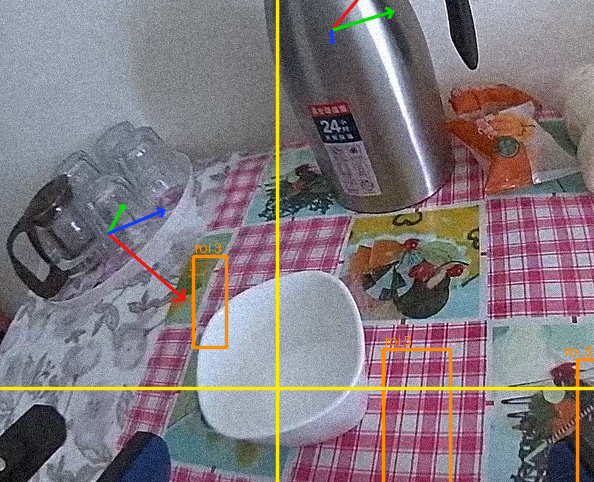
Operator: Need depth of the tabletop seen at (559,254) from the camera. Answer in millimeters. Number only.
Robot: 297
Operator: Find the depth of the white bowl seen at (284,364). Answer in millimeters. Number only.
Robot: 331
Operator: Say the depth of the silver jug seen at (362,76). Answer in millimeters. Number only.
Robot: 326
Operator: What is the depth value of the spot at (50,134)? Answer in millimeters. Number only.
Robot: 693
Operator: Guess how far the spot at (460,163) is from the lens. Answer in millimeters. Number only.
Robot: 418
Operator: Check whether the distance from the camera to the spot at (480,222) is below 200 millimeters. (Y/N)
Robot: N.
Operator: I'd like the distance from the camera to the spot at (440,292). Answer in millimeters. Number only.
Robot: 322
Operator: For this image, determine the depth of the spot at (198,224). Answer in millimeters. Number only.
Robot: 518
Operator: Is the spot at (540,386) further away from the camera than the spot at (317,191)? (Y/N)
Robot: N.
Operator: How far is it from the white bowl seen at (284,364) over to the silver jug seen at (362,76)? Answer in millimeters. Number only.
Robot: 225
